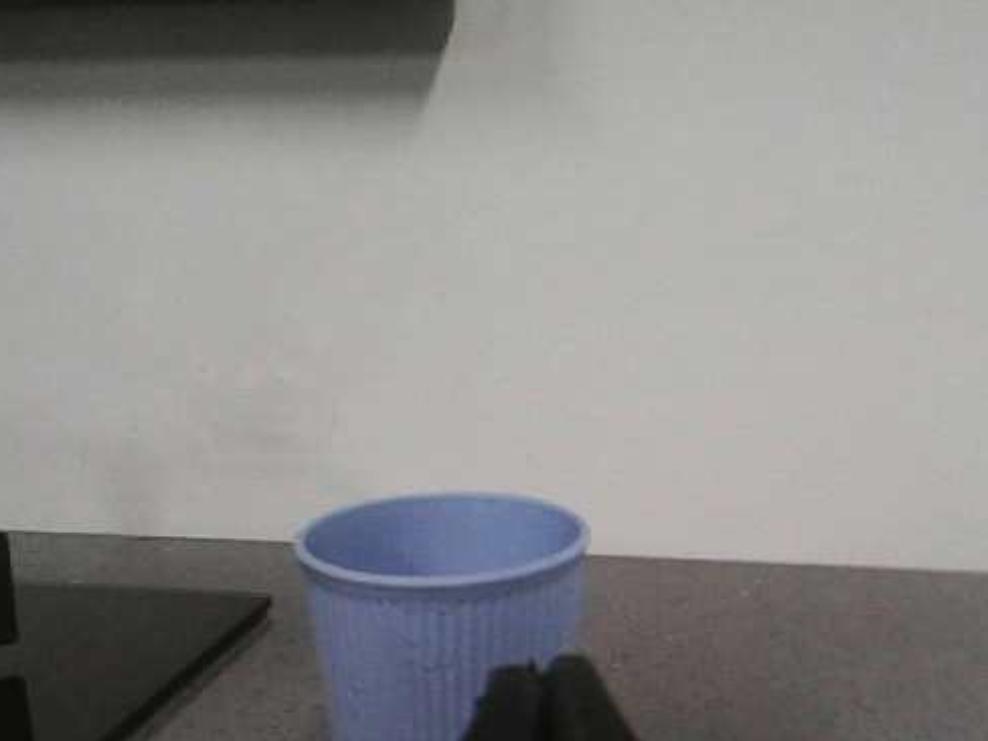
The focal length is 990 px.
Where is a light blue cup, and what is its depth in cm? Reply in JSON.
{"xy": [440, 648], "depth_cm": 24.6}
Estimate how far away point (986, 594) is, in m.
0.508
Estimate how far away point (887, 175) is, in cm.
51.5
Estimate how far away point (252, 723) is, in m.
0.392
